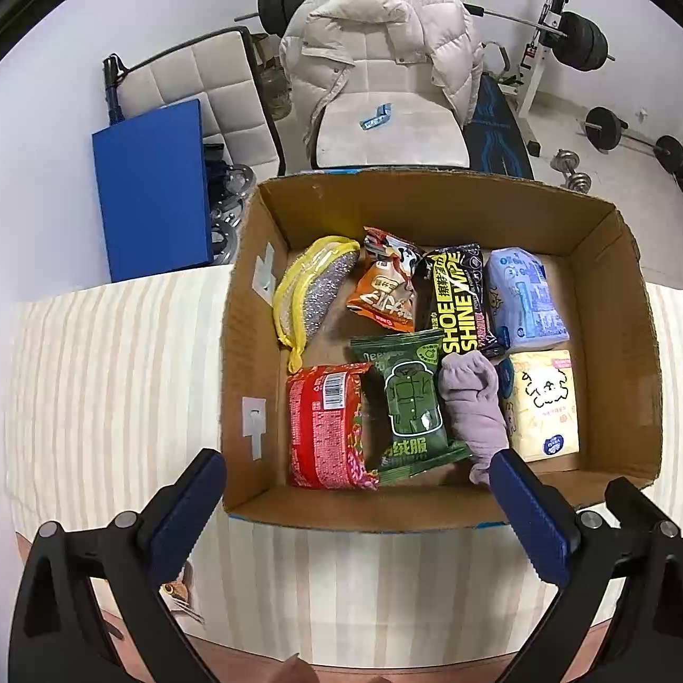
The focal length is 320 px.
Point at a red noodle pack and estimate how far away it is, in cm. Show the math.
Position in the image: (326, 426)
Opposite edges: (327, 366), (335, 488)
Size in the image = √((335 - 327)² + (488 - 366)²) = 122 px
Physical size ≈ 10.3 cm
Depth = focal length × physical size / size in the image = 320 × 10.3 / 122 = 27.0 cm
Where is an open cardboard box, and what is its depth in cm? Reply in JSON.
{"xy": [612, 342], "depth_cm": 24.5}
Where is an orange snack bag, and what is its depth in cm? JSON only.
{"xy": [386, 287], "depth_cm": 26.3}
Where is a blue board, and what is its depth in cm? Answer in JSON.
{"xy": [152, 189], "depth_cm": 58.6}
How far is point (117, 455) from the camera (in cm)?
31.3
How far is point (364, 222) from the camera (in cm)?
29.0
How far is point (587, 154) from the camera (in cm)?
124.6
